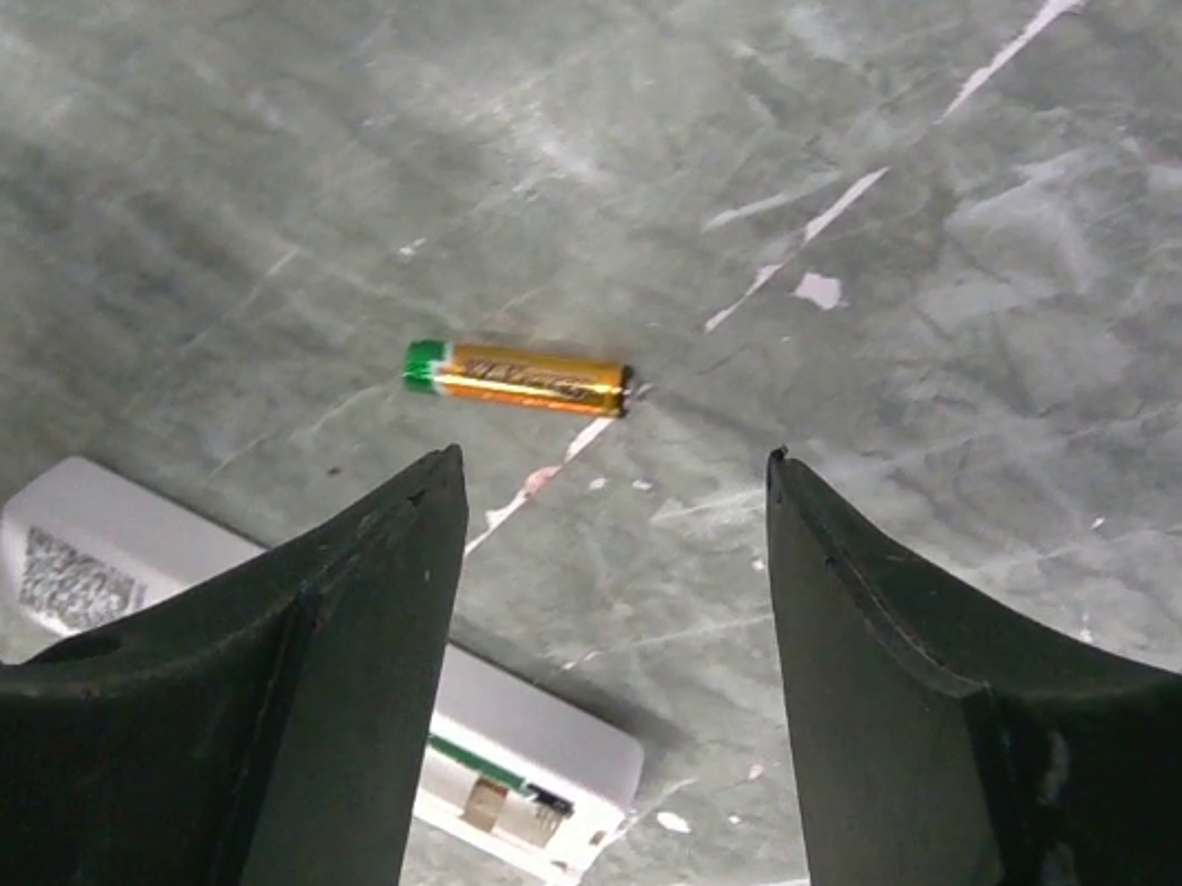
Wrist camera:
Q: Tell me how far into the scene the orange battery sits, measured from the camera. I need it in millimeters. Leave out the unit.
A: 179
